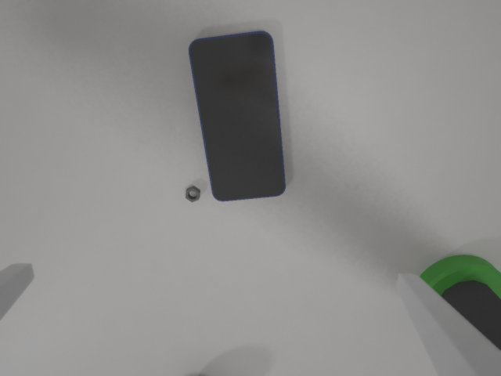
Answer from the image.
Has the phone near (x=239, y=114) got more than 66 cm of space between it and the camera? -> No
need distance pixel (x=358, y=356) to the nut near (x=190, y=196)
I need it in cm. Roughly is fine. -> 27 cm
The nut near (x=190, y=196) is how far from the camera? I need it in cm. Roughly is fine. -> 35 cm
